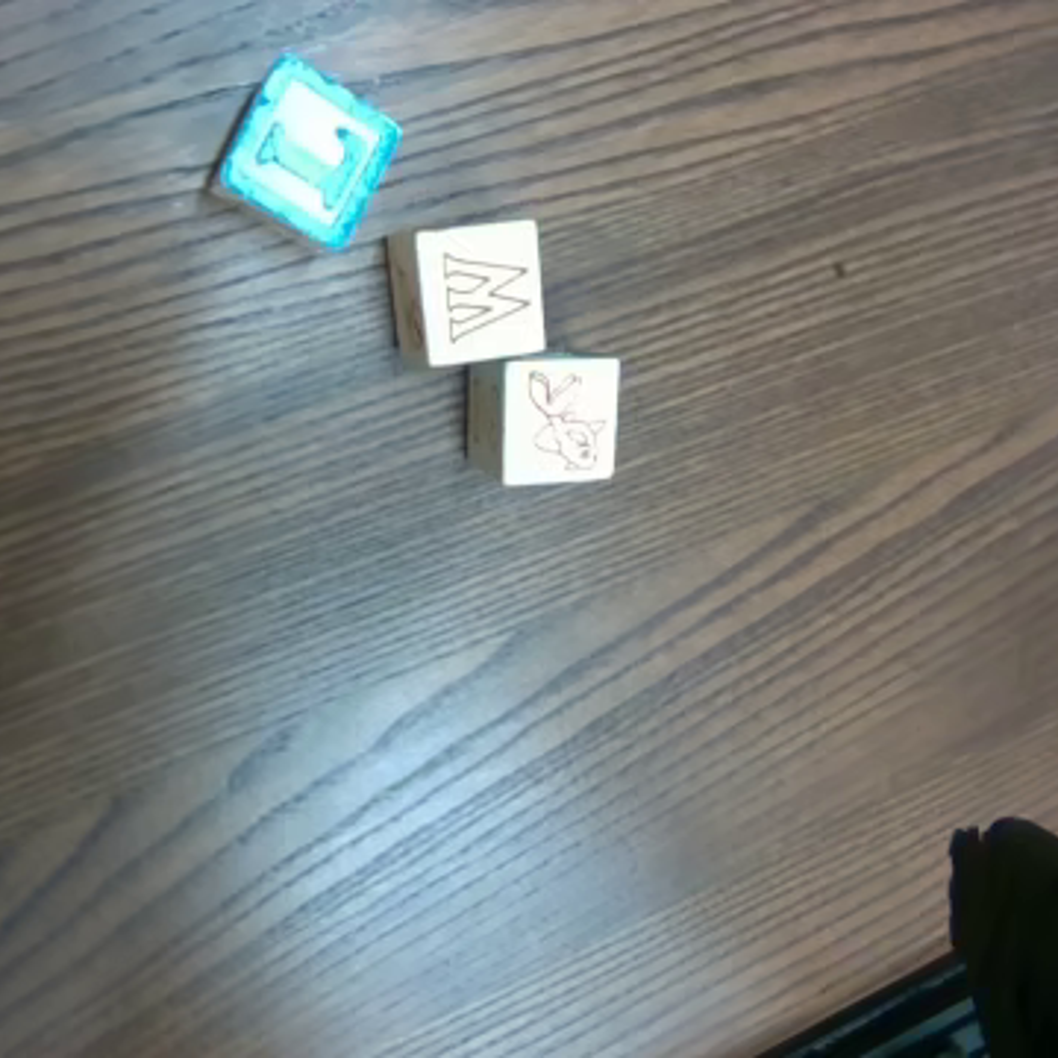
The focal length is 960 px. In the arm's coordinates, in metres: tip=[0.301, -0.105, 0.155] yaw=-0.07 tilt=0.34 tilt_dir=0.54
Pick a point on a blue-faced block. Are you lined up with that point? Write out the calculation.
Blue-faced block: pixel (315, 142)
Spot straight below the gripper: (271, 502)
Offset right in the image ≈ 0.009 m
Offset up in the image ≈ 0.084 m
Image right, in the arm's axes = (cos(yaw), sin(yaw)) = (cos(-0.07), sin(-0.07)) = (0.998, -0.070)
Image up, in the arm's axes = (-sin(yaw), cos(yaw)) = (0.070, 0.998)
Move = offset right × image right + offset up × image up = 0.009 × (0.998, -0.070) + 0.084 × (0.070, 0.998) = (0.015, 0.083) m
Target = tip + move = (0.301, -0.105) + (0.015, 0.083) = (0.316, -0.022) m
Distance to move = √(0.015² + 0.083²) = 0.084 m
Lined up (within 0.02 m)? 0.084 ≥ 0.02, so no
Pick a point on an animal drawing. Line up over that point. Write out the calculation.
Animal drawing: pixel (571, 436)
Spot straight below the gripper: (271, 502)
Offset right in the image ≈ 0.070 m
Offset up in the image ≈ 0.020 m
Image right, in the arm's axes = (cos(yaw), sin(yaw)) = (cos(-0.07), sin(-0.07)) = (0.998, -0.070)
Image up, in the arm's axes = (-sin(yaw), cos(yaw)) = (0.070, 0.998)
Move = offset right × image right + offset up × image up = 0.070 × (0.998, -0.070) + 0.020 × (0.070, 0.998) = (0.071, 0.015) m
Target = tip + move = (0.301, -0.105) + (0.071, 0.015) = (0.372, -0.090) m
Distance to move = √(0.071² + 0.015²) = 0.073 m
Lined up to begin with (within 0.02 m)? 0.073 ≥ 0.02, so no
